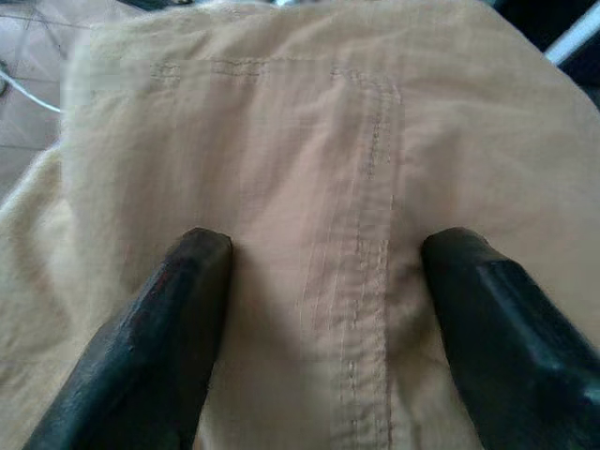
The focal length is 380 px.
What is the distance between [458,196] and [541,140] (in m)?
0.038

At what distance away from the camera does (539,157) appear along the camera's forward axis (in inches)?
4.49

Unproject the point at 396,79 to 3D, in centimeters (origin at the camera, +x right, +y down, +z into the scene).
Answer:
(3.0, -4.3, 11.6)

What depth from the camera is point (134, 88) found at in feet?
0.358

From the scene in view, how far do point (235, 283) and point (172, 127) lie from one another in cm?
4.7

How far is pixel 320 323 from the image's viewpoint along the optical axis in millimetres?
83

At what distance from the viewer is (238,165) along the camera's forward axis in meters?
0.105

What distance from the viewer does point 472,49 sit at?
126 millimetres

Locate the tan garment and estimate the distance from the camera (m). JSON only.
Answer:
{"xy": [319, 187], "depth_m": 0.098}

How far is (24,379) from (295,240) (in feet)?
0.251

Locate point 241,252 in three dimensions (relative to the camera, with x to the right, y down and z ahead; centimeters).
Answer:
(-1.5, 0.8, 9.8)

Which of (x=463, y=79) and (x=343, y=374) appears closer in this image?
(x=343, y=374)

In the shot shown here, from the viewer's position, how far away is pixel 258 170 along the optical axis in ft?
0.343

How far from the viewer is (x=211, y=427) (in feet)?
0.279

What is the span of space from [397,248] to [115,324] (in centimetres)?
6.2

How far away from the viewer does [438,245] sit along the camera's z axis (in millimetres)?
85

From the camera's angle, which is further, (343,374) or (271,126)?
(271,126)
